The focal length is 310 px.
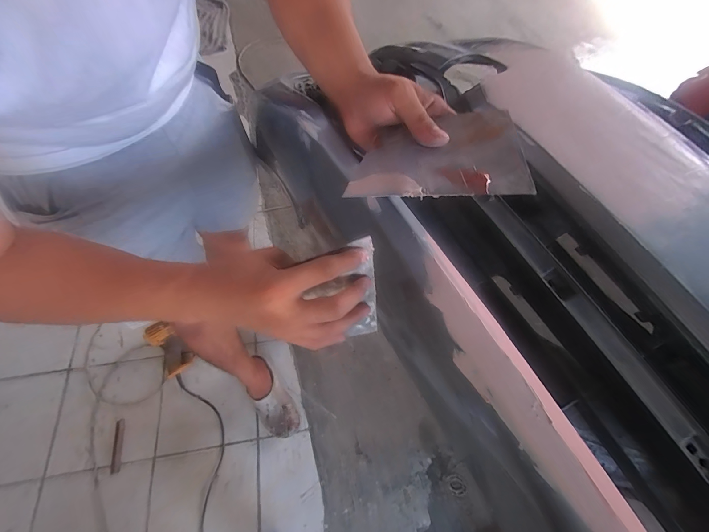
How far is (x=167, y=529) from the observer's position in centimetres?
87.2

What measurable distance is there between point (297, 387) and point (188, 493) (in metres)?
0.415

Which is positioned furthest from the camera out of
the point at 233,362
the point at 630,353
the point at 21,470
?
the point at 21,470

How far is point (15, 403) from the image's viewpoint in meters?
1.025

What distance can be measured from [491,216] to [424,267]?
0.336ft

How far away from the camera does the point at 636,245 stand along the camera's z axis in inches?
11.81

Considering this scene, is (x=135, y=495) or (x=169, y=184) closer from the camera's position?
(x=169, y=184)

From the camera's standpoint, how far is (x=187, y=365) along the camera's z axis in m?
1.074

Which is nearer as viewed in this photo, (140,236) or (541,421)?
(541,421)

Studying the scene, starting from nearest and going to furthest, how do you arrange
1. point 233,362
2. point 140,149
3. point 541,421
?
point 541,421
point 140,149
point 233,362

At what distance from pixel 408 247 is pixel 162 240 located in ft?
1.402

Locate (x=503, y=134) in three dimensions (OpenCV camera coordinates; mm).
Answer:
(121, -106, 253)

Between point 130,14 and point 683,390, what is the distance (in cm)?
55.2

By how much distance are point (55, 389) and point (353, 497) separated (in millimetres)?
1043

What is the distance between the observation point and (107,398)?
1.042m

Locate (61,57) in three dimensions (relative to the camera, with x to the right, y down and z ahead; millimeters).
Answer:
(-195, -139, 208)

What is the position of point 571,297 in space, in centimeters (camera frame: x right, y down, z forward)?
(19.9, 2.9, 28.6)

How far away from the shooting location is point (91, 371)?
1070 mm

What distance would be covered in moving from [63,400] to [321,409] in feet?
2.793

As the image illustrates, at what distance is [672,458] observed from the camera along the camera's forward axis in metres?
0.254

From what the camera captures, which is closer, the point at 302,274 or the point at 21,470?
the point at 302,274

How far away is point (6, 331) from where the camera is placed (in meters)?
1.111

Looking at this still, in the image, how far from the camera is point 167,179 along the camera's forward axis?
0.473m
